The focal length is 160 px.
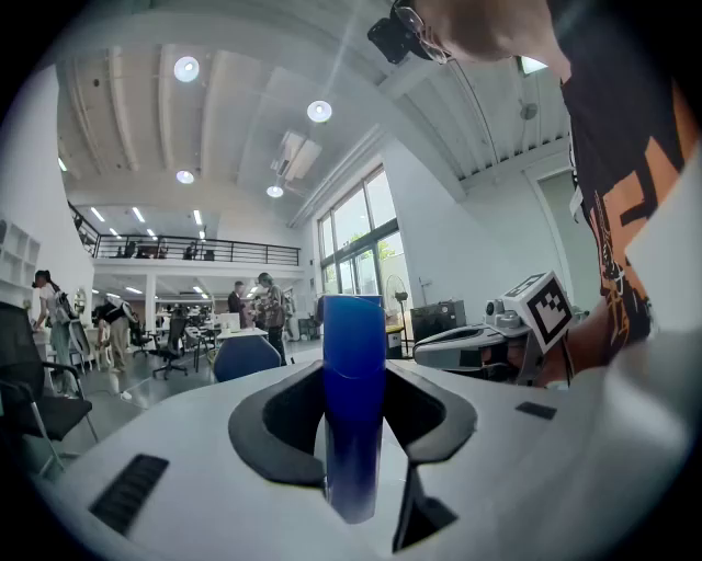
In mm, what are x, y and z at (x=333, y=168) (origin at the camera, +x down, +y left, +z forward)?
(-3214, 538, 4243)

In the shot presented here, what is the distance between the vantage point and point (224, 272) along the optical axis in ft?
15.846

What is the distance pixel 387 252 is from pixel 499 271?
7.764 feet

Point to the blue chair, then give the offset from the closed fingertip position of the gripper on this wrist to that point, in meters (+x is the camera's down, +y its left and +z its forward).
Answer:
(245,357), offset (0.485, 0.739, 0.838)

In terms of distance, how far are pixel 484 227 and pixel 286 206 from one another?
7.028 metres

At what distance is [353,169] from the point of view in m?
4.258

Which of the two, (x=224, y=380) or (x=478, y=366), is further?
(x=224, y=380)

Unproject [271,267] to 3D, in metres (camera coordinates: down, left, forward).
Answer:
(-0.418, 3.047, 5.838)

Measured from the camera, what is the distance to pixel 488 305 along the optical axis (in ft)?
0.605

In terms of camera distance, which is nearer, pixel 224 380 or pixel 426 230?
pixel 224 380

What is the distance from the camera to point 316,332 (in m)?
5.579

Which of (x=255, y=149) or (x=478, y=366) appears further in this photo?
(x=255, y=149)

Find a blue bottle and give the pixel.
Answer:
(353,405)

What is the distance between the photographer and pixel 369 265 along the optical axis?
169.83 inches

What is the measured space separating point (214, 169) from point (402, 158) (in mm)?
6377

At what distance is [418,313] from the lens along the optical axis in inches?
81.05

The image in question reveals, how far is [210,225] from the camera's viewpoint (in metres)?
5.422

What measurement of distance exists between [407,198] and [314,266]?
3.873m

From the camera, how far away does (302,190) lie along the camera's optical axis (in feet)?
17.608
